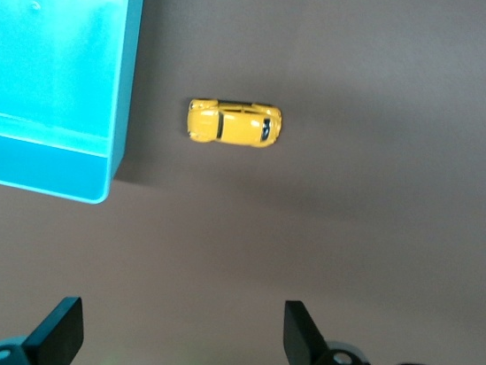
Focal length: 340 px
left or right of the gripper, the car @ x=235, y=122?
Compared with the jaws, the car @ x=235, y=122 is off to the right.
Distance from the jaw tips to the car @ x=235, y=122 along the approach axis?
Projected onto the approach axis, the distance from the fingertips to the car @ x=235, y=122 comes to 0.218 m.
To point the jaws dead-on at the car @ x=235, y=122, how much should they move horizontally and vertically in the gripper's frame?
The sideways and vertical offset from the gripper's axis to the car @ x=235, y=122 is 0.043 m to the right and 0.116 m up.
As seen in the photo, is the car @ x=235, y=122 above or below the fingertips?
In the photo, the car @ x=235, y=122 is above the fingertips.
